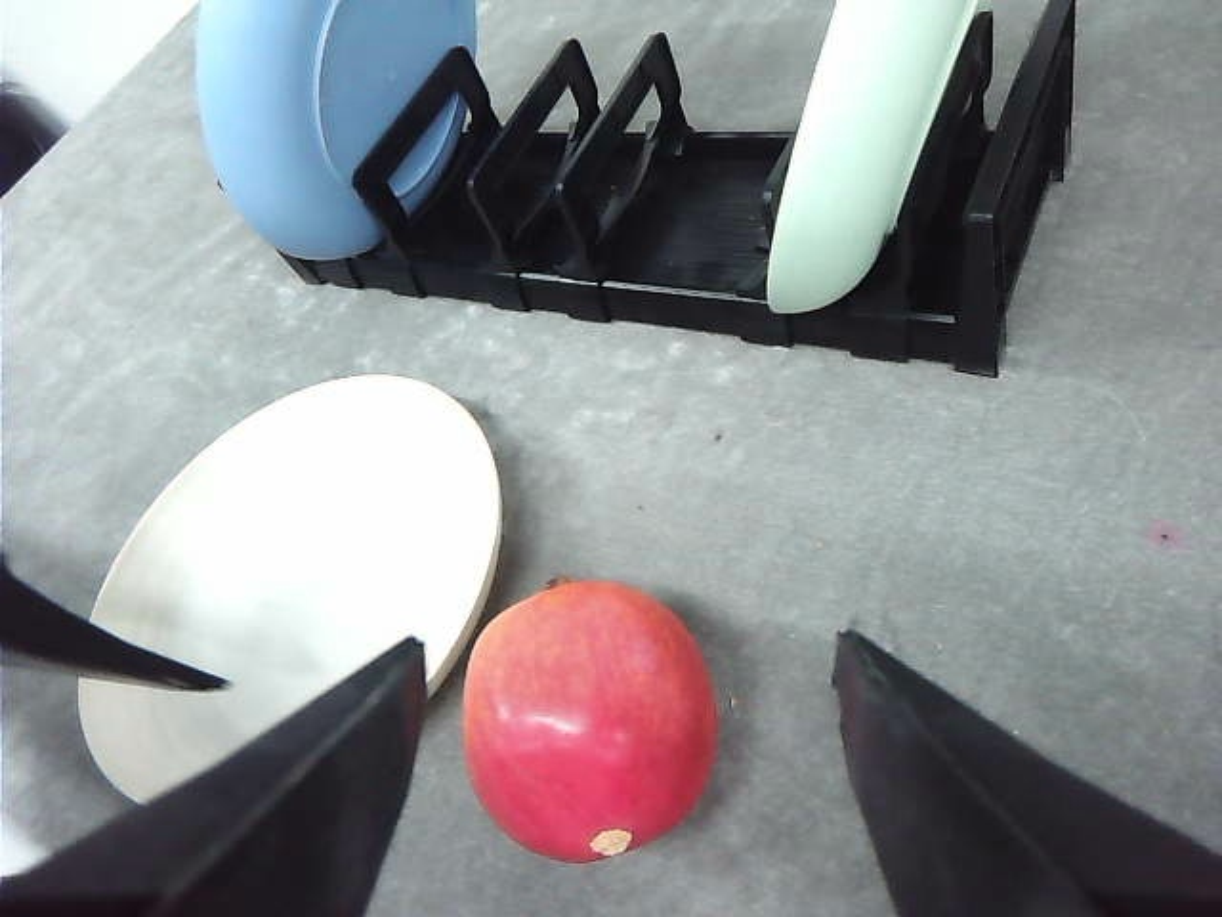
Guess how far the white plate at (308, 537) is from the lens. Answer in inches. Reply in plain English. From where the picture was taken, the white plate at (308, 537) is about 15.9 inches away.
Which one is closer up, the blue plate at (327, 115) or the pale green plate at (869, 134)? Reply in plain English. Between the blue plate at (327, 115) and the pale green plate at (869, 134), the lens is nearest to the pale green plate.
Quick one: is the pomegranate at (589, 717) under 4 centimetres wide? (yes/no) No
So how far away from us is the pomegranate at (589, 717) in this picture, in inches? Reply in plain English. The distance from the camera to the pomegranate at (589, 717) is 9.0 inches.
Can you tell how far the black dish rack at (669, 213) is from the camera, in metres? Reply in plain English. From where the picture was taken, the black dish rack at (669, 213) is about 0.428 metres away.
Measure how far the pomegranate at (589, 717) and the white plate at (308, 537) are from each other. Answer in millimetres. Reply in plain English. A straight line from the pomegranate at (589, 717) to the white plate at (308, 537) would be 225 millimetres long.
